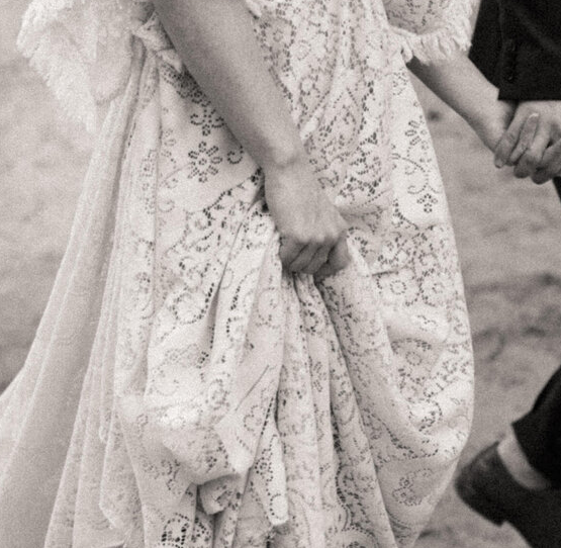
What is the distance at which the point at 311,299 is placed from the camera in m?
2.41

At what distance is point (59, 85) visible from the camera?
249 cm

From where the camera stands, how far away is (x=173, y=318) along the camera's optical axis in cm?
233

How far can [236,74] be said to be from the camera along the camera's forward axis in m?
2.29

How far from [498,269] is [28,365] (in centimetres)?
285

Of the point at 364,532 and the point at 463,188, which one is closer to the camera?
the point at 364,532

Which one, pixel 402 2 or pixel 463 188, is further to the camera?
pixel 463 188

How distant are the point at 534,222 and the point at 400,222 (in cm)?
315

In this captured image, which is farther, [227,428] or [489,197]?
[489,197]

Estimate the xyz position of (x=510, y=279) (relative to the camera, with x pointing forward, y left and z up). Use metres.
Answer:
(5.17, -0.68, -0.02)

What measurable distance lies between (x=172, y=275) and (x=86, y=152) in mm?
3588

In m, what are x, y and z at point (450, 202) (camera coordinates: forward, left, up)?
(5.75, -0.56, 0.23)

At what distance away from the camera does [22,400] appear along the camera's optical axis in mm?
2622

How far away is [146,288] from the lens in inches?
92.9

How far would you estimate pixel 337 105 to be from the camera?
2.45m

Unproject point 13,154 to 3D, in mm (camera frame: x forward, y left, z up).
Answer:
(5898, 886, 396)

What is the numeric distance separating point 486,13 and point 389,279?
82 cm

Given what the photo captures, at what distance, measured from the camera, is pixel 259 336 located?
2334mm

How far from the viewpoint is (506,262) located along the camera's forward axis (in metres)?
5.31

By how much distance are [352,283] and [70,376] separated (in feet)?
1.43

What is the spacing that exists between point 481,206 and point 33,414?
3.36 m
